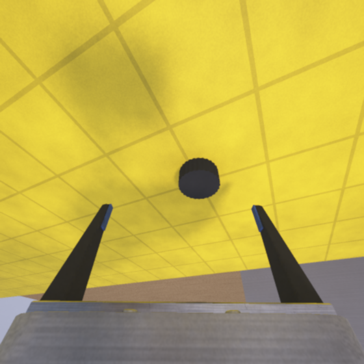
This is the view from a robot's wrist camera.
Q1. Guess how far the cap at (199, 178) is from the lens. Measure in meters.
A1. That's 0.131 m.

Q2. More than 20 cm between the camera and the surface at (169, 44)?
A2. No.

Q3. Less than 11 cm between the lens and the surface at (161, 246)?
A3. No.

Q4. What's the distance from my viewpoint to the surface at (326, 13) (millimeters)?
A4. Somewhere near 78 mm.

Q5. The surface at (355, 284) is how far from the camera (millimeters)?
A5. That's 1031 mm.

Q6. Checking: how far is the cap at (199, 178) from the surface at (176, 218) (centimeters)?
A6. approx 8.2 cm

